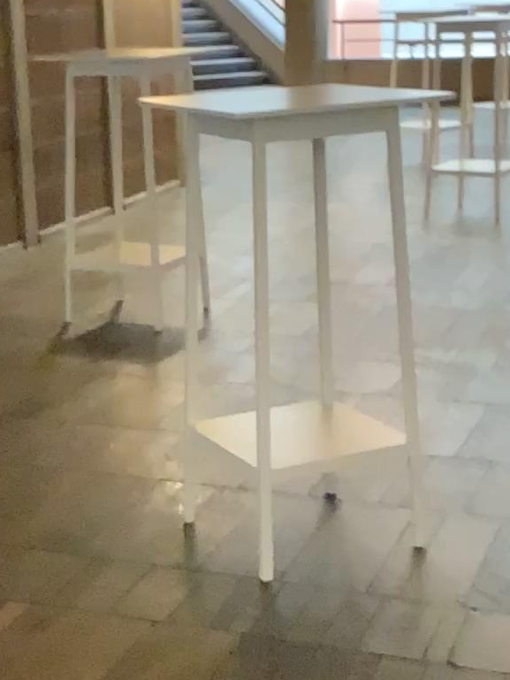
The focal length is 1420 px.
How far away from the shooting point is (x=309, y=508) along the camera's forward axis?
3967 millimetres

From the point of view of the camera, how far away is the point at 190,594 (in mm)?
3484

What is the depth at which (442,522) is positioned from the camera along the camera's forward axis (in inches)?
154

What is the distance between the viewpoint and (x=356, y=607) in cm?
340

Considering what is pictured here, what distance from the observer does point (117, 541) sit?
3810 millimetres

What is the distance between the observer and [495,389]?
16.3ft
